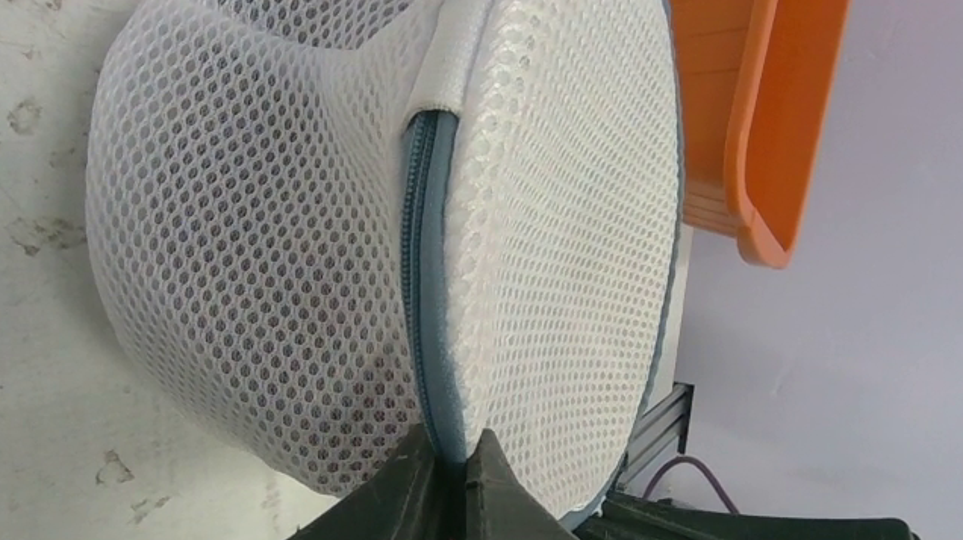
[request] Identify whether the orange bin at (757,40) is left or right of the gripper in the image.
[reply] Right.
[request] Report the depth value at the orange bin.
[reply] 38.7 centimetres.
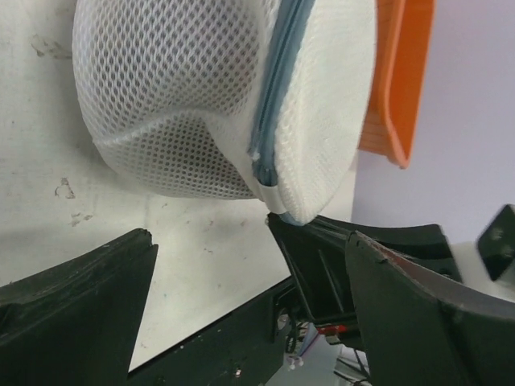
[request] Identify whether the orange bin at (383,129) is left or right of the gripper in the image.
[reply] Right.
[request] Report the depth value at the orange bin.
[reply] 46.7 centimetres.
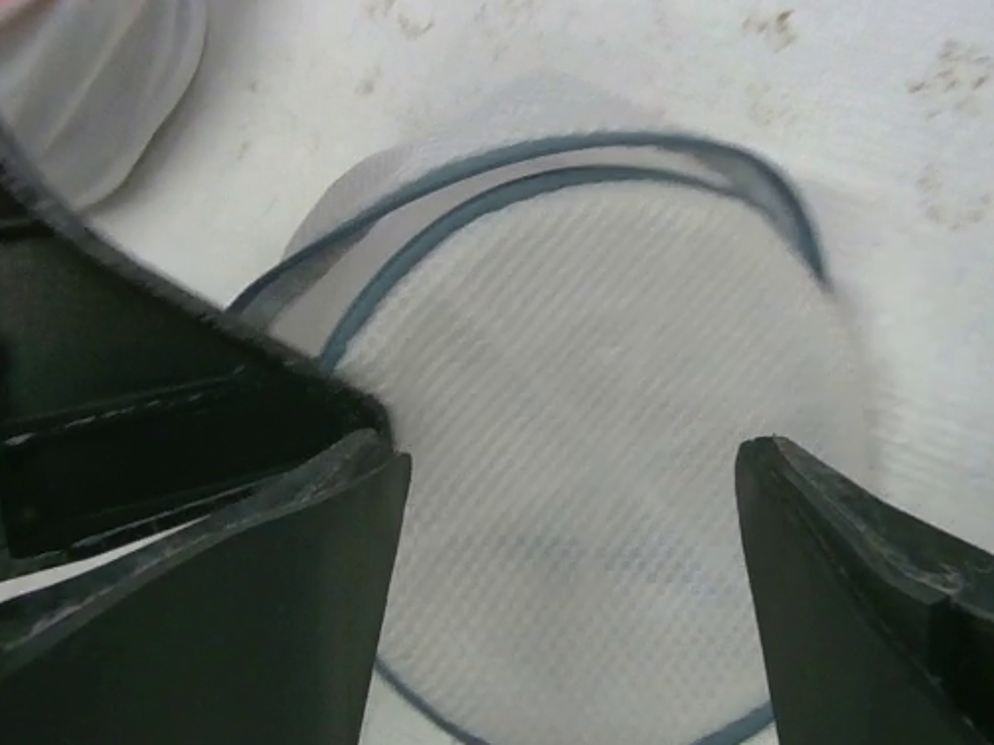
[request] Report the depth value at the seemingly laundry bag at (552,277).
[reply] 20.4 centimetres.
